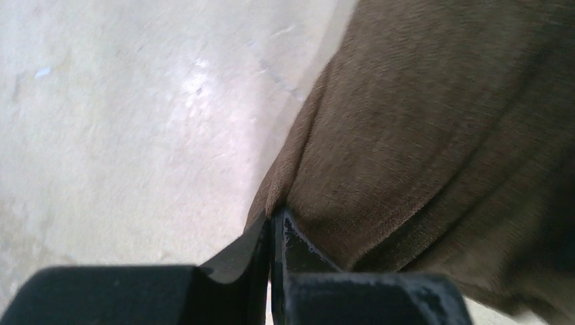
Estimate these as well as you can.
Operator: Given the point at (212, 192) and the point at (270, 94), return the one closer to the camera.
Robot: point at (270, 94)
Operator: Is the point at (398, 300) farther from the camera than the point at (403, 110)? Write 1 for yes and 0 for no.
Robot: 0
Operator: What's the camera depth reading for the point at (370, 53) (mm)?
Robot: 118
